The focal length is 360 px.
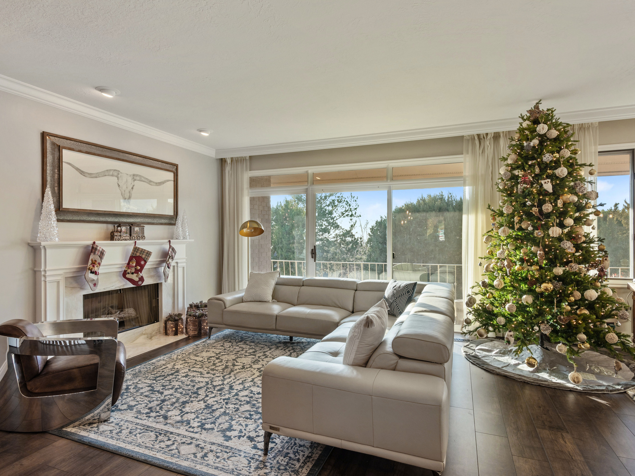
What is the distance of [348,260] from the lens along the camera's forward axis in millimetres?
5434

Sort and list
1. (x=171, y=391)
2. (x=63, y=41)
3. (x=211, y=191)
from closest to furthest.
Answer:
1. (x=63, y=41)
2. (x=171, y=391)
3. (x=211, y=191)

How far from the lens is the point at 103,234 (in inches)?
160

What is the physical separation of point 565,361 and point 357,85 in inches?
128

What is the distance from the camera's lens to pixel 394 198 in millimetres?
5172

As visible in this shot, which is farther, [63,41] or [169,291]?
[169,291]

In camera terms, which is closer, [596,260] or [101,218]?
[596,260]

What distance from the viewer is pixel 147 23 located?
2.27 meters

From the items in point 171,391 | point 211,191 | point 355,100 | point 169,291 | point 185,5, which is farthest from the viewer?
point 211,191

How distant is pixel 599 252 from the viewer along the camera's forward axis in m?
3.24

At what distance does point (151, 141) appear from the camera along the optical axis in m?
4.69

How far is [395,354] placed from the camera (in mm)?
2033

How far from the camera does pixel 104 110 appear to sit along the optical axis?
3.92 meters

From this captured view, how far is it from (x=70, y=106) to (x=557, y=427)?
5.00 m

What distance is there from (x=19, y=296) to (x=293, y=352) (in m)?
2.61

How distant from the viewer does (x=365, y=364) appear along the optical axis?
2.09 meters

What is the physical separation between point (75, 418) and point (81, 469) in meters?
0.53

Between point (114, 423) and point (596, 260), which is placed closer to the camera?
point (114, 423)

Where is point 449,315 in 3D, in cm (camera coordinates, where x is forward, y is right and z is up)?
(279, 103, -60)

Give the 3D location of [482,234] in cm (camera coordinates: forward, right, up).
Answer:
(451, 208, 4)

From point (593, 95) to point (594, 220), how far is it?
144 centimetres

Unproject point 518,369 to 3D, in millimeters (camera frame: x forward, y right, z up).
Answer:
(3323, 1874, -1226)

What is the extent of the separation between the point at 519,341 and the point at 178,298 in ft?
13.7
